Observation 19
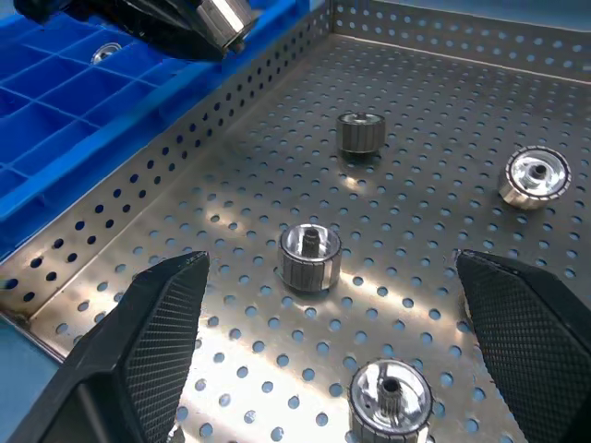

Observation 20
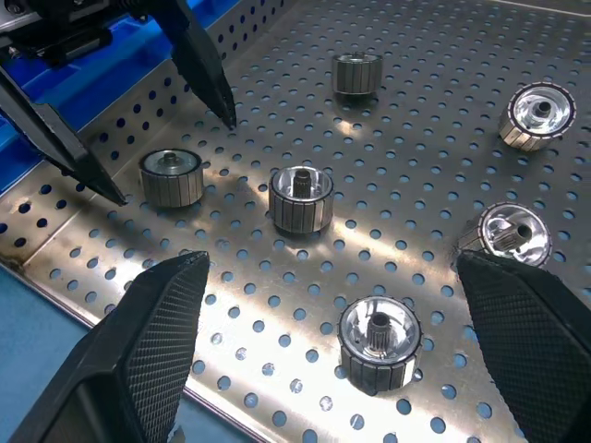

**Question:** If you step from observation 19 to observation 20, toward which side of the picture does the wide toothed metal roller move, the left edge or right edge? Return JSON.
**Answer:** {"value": "left edge"}

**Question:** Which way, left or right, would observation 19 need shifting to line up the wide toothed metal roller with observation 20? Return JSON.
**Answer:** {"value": "left"}

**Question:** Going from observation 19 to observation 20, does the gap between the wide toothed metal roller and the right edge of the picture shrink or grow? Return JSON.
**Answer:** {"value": "grow"}

